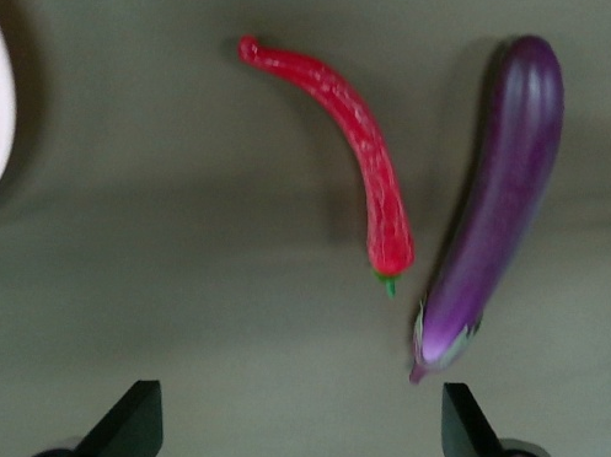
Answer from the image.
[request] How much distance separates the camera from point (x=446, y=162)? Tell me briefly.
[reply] Maybe 28.1 cm.
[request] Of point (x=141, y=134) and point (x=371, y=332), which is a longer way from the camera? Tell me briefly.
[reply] Probably point (x=371, y=332).
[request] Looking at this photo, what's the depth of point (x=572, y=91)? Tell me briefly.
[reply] Approximately 26.7 cm.
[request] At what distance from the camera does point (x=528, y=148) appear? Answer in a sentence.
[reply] It's roughly 24.5 cm from the lens.
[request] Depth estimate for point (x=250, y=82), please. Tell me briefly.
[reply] About 24.3 cm from the camera.
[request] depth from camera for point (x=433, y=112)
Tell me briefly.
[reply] About 26.3 cm.
